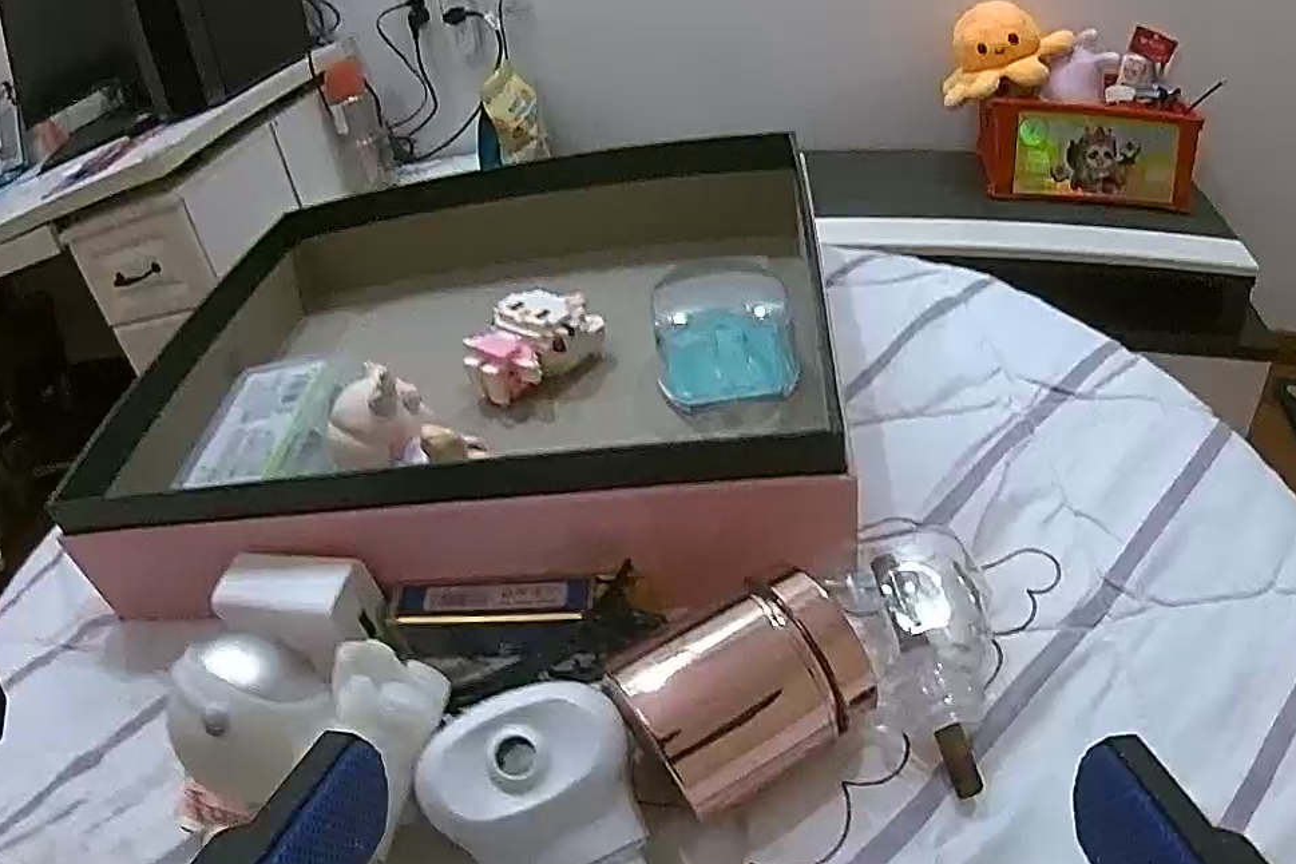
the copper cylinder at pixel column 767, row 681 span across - 5.2 centimeters
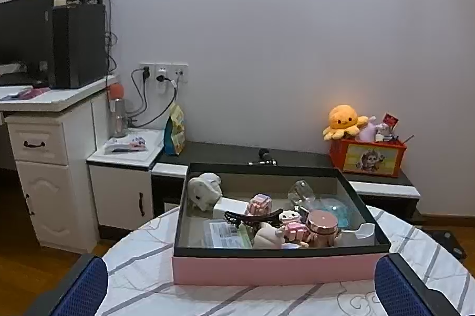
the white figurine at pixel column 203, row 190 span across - 5.3 centimeters
